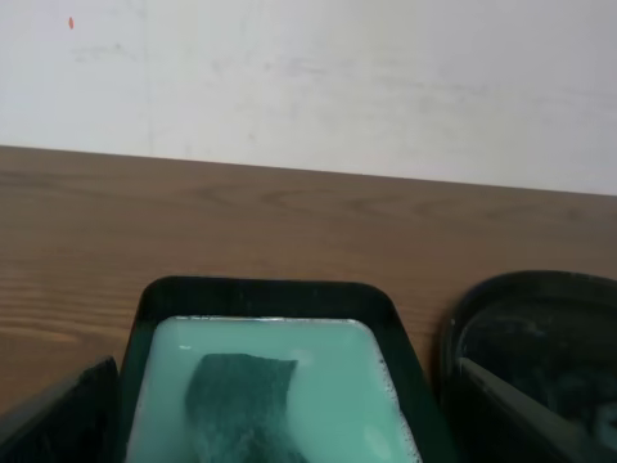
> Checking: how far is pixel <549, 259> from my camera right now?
about 0.507 m
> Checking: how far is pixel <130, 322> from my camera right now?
about 0.317 m
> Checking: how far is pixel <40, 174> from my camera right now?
about 0.490 m
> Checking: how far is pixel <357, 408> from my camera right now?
about 0.277 m
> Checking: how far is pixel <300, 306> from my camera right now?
about 0.335 m
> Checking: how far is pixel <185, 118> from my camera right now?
about 0.560 m
